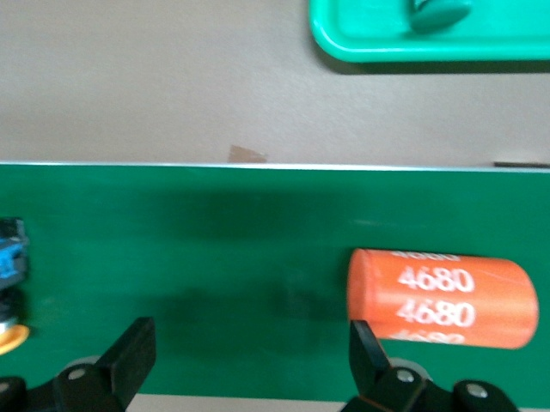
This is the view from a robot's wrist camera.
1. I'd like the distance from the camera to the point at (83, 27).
247 millimeters.
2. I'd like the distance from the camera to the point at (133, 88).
253 millimeters.
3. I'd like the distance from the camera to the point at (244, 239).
196 millimeters.
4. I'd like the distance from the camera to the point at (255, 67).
246 millimeters.
